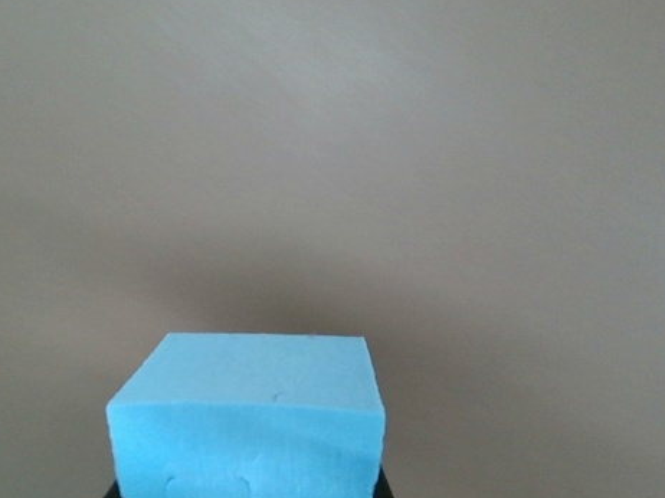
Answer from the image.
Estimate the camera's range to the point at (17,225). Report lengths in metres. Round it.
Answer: 0.31 metres
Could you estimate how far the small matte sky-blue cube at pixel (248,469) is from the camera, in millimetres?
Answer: 127 millimetres
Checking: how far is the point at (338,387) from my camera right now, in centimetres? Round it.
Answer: 14 centimetres
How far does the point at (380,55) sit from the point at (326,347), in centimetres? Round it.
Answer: 20 centimetres
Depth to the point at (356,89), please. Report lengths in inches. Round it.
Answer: 12 inches
